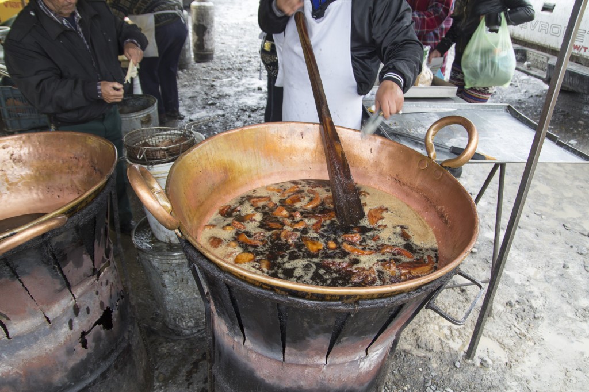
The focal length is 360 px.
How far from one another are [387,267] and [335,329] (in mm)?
406

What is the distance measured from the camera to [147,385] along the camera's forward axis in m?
2.27

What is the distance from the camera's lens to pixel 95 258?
174 centimetres

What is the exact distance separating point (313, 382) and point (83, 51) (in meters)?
2.78

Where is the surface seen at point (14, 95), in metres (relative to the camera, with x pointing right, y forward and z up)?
(-3.14, 4.06, 1.12)

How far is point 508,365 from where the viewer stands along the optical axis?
103 inches

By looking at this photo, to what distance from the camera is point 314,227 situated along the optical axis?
1.81 meters

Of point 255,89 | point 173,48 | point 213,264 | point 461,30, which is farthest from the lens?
point 255,89

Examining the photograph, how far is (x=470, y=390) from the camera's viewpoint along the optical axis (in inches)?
95.8

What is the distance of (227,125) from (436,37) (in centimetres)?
317

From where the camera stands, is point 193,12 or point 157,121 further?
point 193,12

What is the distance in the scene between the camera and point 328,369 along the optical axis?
4.98 feet

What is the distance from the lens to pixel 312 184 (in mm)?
2170

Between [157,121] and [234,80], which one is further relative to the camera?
[234,80]

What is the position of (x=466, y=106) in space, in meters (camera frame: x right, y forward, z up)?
(1.58, 3.34, 0.83)

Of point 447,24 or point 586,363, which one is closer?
point 586,363

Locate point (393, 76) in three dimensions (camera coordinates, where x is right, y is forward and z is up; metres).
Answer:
(0.57, 2.07, 0.68)

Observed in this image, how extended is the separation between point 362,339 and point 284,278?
40 centimetres

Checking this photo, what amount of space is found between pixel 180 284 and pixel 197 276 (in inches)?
41.1

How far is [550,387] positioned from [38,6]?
4.36 m

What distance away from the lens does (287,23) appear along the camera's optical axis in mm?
2721

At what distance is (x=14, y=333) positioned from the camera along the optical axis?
152cm

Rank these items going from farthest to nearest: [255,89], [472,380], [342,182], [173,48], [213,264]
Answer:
1. [255,89]
2. [173,48]
3. [472,380]
4. [342,182]
5. [213,264]
